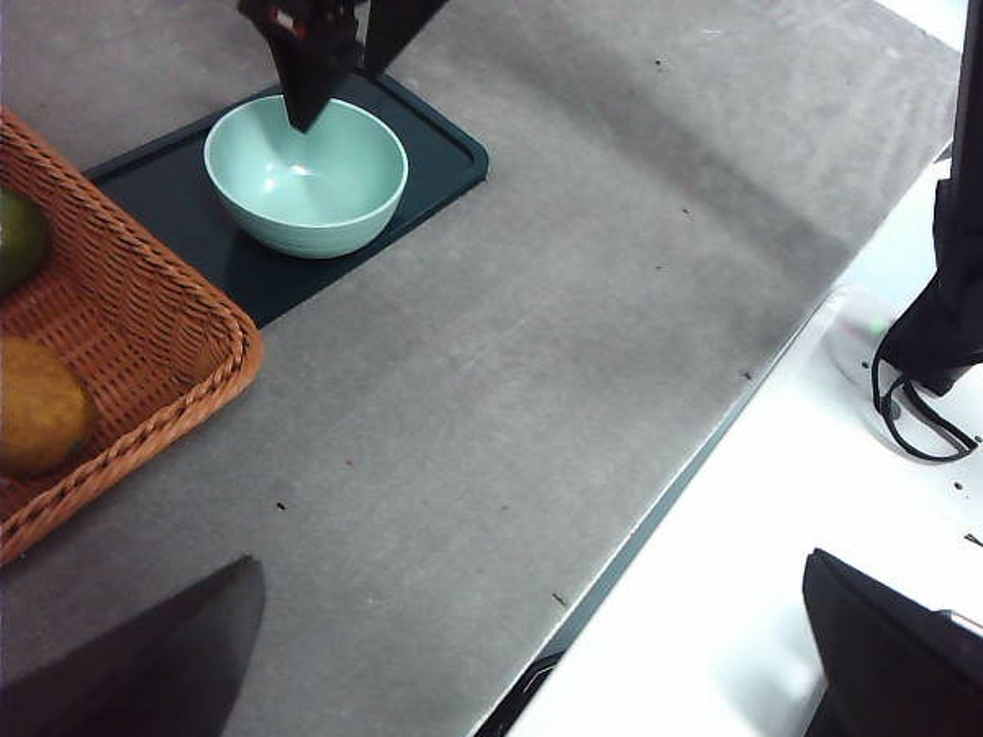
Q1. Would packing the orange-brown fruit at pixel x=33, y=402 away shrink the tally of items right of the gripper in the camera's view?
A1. no

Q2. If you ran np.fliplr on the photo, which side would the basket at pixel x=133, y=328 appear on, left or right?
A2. right

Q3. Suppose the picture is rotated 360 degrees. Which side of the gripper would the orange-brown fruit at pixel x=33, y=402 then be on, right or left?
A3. left

